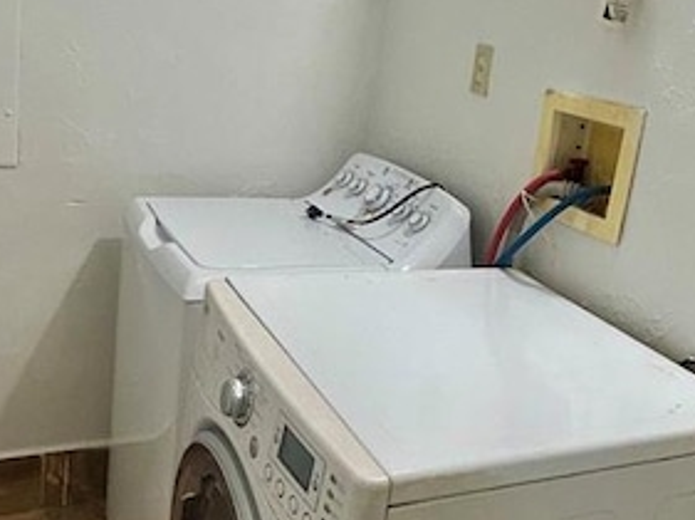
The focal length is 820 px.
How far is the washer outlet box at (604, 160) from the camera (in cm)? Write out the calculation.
Edge pixels: (597, 97), (571, 228)
Physical size ≈ 23.5 cm
Apparent size = √((597 - 571)² + (228 - 97)²) = 134 px
Distance = focal length · physical size / apparent size = 820 · 23.5 / 134 = 143.8 cm
